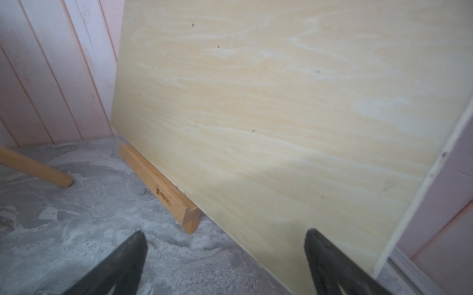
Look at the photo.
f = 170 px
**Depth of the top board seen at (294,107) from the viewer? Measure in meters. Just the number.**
0.120

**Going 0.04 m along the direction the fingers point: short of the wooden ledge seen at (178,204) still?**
Yes.

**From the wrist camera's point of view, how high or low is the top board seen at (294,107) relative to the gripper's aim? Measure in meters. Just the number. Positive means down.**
-0.058

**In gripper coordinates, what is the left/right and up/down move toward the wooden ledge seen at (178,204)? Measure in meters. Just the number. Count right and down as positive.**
-0.057, +0.050

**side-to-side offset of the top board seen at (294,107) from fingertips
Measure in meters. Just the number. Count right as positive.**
+0.048

